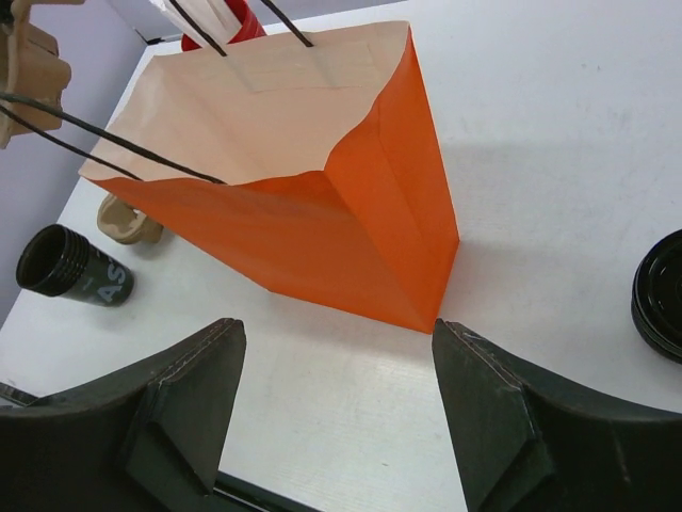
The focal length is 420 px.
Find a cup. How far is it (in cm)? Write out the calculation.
Pixel: (60, 264)
Edge pixels: (68, 298), (87, 239)
Apparent span = √((87 - 68)² + (298 - 239)²) = 62 px
Physical span ≈ 7.9 cm
Depth = focal length · physical span / apparent span = 420 · 7.9 / 62 = 53.5 cm
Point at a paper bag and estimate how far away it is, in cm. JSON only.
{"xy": [330, 212], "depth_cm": 23.7}
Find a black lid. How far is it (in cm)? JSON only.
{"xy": [656, 287], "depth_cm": 28.9}
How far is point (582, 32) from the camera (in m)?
0.503
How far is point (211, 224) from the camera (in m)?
0.319
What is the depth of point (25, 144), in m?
0.733
